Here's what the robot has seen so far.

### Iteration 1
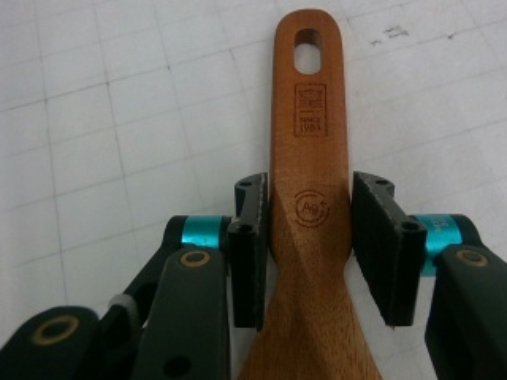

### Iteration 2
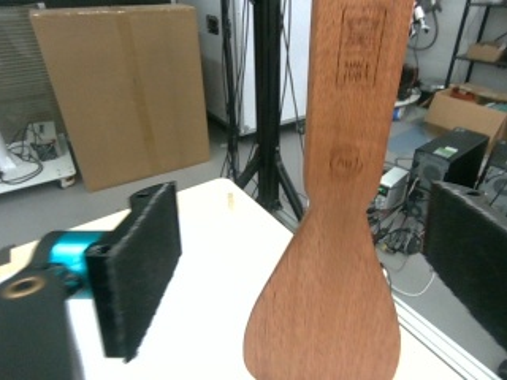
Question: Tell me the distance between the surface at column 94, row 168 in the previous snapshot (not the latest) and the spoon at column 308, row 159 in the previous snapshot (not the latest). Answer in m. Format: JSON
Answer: {"estimate_m": 0.074}

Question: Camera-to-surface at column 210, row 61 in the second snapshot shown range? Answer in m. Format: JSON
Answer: {"estimate_m": 2.236}

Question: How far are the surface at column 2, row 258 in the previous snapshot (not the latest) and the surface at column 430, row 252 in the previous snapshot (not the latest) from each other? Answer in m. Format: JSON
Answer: {"estimate_m": 0.126}

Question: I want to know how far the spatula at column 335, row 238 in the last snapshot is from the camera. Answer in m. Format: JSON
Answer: {"estimate_m": 0.125}

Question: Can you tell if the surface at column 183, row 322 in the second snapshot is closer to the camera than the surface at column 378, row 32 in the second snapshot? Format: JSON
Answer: {"estimate": false}

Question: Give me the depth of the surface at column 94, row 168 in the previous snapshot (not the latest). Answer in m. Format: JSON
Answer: {"estimate_m": 0.122}

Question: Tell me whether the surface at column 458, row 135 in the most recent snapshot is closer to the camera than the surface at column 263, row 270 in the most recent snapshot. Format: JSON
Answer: {"estimate": false}

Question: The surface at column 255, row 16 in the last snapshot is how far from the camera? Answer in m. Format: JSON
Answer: {"estimate_m": 1.260}

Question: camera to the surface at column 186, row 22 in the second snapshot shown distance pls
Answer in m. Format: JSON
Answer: {"estimate_m": 1.734}

